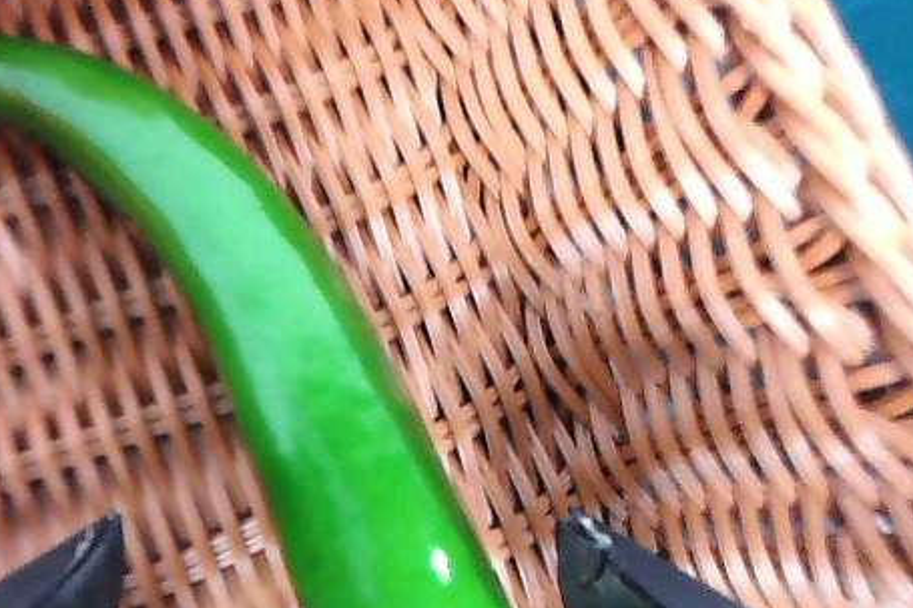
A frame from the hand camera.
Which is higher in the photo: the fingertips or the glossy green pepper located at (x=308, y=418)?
the glossy green pepper located at (x=308, y=418)
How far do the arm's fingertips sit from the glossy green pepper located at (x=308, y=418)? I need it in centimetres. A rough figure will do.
2 centimetres
